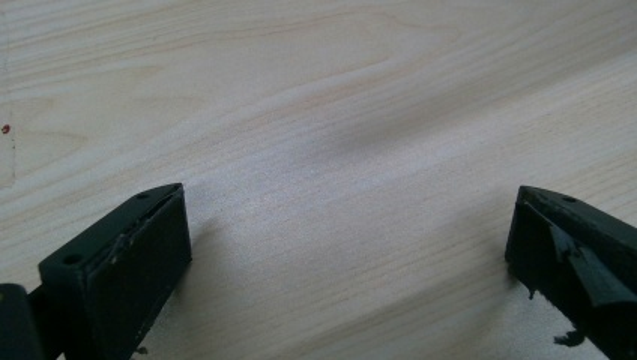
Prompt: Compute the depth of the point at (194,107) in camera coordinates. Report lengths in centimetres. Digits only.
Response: 12.9

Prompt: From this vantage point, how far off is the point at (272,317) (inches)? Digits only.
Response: 4.0

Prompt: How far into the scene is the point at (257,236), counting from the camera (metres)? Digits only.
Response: 0.111

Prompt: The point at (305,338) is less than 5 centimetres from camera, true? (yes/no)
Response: no

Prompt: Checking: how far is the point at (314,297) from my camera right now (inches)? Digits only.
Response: 4.1

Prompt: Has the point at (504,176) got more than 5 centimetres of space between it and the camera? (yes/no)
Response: yes

